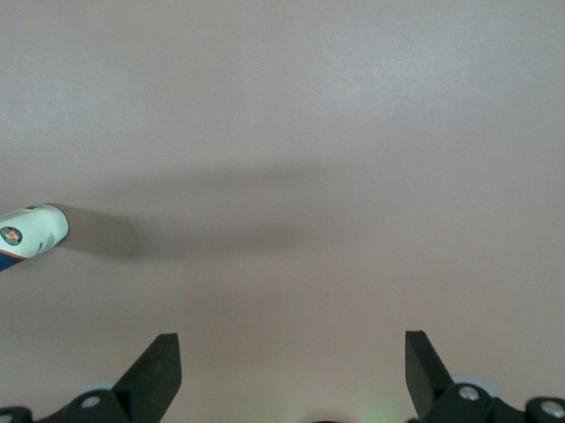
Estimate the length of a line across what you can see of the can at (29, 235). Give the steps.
True span ≈ 6.9 cm
Edge pixels: (18, 210), (37, 253)
Span in the image = √((37 − 18)² + (253 − 210)²) = 47 px
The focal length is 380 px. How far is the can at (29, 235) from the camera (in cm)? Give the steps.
Distance from the camera = focal length × true span / span in the image = 380 × 6.9 / 47 = 55.8 cm
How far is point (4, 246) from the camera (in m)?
0.501
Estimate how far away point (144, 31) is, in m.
0.560
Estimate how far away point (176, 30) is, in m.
0.558
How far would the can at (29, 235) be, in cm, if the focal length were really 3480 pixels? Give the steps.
Distance from the camera = focal length × true span / span in the image = 3480 × 6.9 / 47 = 510.9 cm
